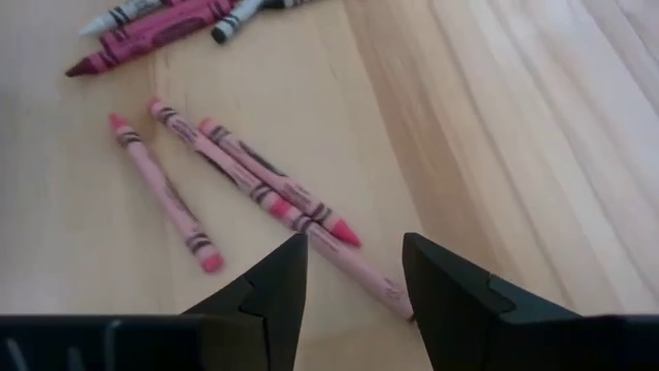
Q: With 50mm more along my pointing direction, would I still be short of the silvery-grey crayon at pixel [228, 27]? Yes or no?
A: yes
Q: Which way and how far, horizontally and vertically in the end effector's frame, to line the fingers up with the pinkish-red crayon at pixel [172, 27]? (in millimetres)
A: left: 92mm, up: 74mm
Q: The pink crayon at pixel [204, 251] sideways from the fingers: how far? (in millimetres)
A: left: 62mm
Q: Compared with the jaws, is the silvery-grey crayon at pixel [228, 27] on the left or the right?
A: left
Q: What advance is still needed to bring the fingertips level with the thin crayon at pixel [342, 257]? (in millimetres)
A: 26mm
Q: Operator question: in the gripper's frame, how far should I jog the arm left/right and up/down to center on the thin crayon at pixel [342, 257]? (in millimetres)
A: left: 4mm, down: 22mm
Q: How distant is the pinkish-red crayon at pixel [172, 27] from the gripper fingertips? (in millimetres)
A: 153mm
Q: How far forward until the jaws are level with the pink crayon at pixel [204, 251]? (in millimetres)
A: 25mm
